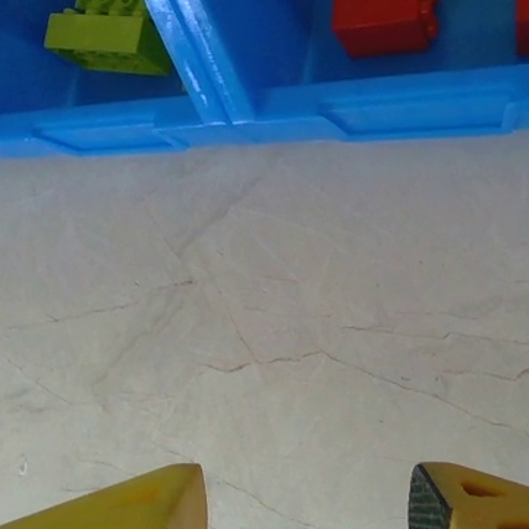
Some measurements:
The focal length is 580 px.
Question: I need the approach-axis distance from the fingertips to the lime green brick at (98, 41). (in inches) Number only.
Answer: 10.1

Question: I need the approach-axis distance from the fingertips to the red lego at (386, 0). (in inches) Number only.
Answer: 8.1

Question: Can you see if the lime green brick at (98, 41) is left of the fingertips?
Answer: Yes

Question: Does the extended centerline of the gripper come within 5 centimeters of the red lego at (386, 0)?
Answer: No

